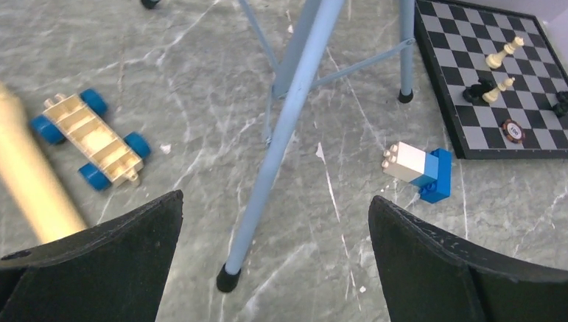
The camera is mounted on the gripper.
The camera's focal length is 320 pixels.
Of the point at (147, 217) and the point at (202, 188), the shallower in depth is the point at (147, 217).
The z-distance from the camera to the point at (151, 12) is 40 centimeters.
The point at (151, 12) and the point at (147, 217) are 38 centimeters apart.
The distance between the camera and the point at (173, 160) comes out to 34 centimeters.
The point at (438, 310) and the point at (191, 223) differ in depth, and the closer of them is the point at (438, 310).
The point at (43, 253) is at a depth of 8 centimeters.
